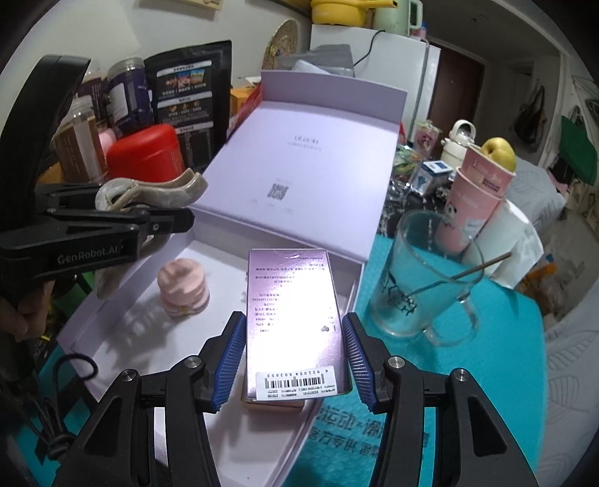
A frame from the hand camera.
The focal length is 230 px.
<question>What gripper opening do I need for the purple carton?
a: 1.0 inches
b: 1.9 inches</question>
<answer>b</answer>
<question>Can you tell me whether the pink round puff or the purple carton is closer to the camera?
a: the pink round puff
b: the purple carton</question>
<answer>b</answer>
